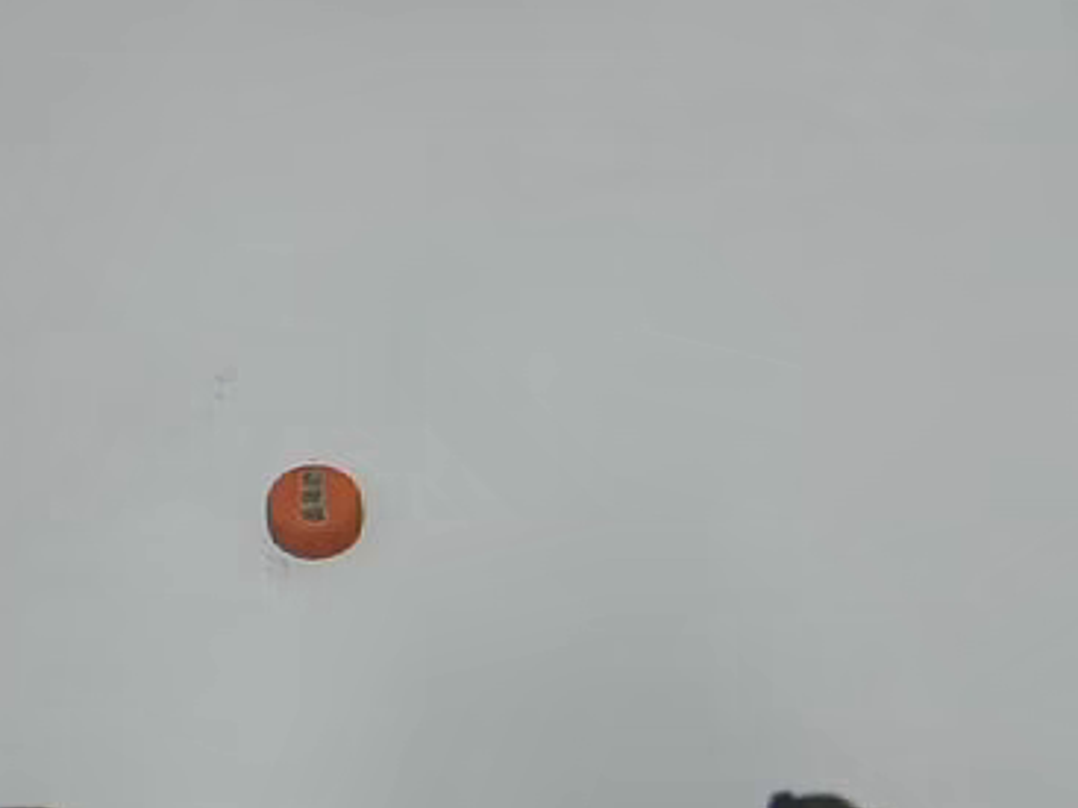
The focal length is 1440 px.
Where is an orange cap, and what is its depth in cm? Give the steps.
Location: (318, 512)
Edge pixels: (268, 512), (362, 512)
Size in pixels = 362 - 268 = 94 px
Actual size ≈ 2.8 cm
Depth = focal length * actual size / size in pixels = 1440 * 2.8 / 94 = 42.9 cm
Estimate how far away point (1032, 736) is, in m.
0.395
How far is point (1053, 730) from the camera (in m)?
0.396
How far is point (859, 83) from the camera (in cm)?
57.4
